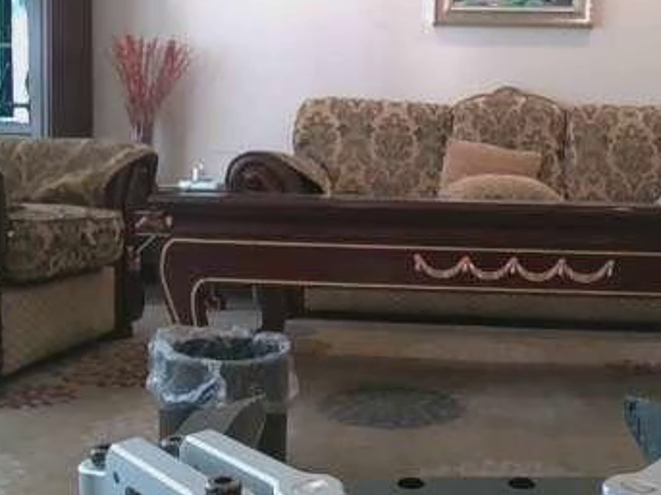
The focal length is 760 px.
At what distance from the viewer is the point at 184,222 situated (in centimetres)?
179.0

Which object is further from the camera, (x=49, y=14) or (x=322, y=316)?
(x=49, y=14)

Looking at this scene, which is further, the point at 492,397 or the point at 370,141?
the point at 370,141

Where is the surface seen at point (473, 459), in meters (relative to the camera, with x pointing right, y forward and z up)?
(0.288, 1.504, -0.428)

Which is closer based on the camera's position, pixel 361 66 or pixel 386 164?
pixel 386 164

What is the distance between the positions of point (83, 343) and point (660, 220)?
1716mm

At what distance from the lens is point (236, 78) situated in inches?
157.14

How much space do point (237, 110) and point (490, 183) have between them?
160.8 centimetres

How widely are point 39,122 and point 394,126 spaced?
1.690 metres

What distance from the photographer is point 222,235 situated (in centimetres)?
182.0

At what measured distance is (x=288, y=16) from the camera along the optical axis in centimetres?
391.6

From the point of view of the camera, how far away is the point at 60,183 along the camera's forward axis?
2505 millimetres

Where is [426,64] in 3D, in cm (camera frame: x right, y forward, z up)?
(49.3, 380.1, 93.2)

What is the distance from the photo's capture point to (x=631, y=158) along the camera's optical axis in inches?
130.64

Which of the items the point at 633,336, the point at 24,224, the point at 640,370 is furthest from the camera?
the point at 633,336

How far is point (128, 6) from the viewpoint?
4.069m

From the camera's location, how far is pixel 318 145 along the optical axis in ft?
11.837

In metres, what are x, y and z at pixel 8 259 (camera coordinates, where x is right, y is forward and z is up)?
(-0.795, 1.966, -0.028)

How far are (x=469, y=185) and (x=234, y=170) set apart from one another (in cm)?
93.3

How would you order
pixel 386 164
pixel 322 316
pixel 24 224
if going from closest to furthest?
pixel 24 224
pixel 322 316
pixel 386 164

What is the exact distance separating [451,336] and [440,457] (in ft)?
4.051

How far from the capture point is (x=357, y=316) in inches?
119.44

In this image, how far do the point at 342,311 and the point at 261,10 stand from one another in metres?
1.780
